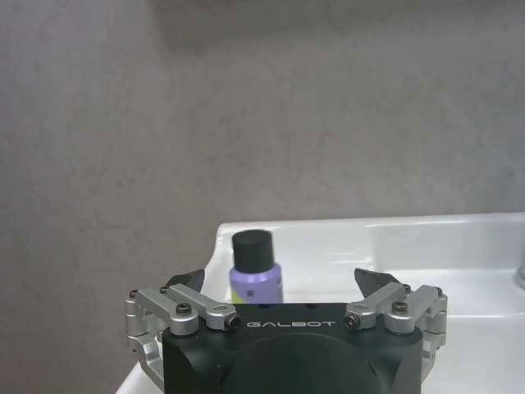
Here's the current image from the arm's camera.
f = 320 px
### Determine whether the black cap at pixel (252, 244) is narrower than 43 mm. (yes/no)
yes

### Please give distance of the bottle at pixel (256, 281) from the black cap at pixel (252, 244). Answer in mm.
29 mm

